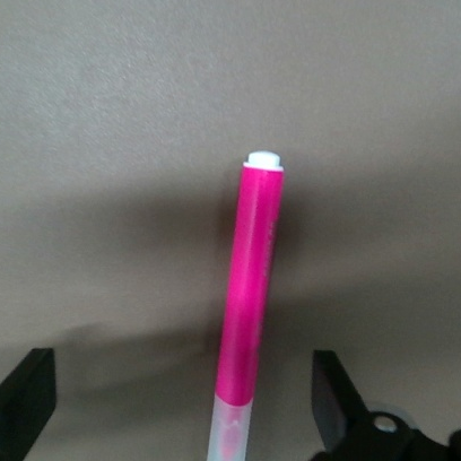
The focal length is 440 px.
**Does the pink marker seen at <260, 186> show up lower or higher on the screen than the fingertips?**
higher

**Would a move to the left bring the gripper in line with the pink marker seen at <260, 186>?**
no

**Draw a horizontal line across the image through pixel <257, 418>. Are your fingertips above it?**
yes

